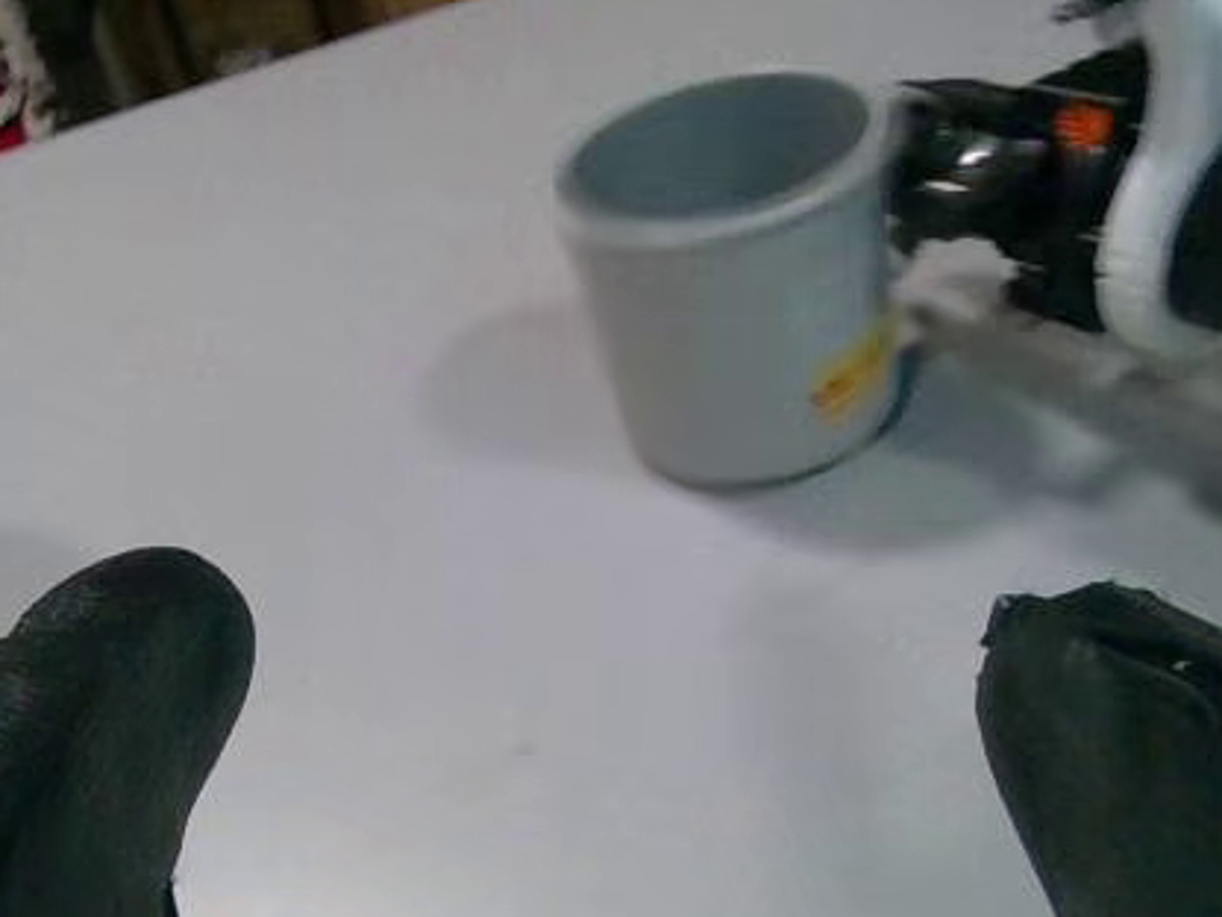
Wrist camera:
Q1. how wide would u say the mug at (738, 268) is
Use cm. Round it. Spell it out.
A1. seven centimetres

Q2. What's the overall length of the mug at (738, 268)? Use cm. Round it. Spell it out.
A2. ten centimetres

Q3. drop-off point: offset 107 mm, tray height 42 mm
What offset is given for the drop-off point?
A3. 107 mm

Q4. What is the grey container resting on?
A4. A pale tabletop

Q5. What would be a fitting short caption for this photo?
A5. Grey cup between robot grippers

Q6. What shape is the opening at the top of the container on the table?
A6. The opening is round.

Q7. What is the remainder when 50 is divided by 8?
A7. The remainder is 2.

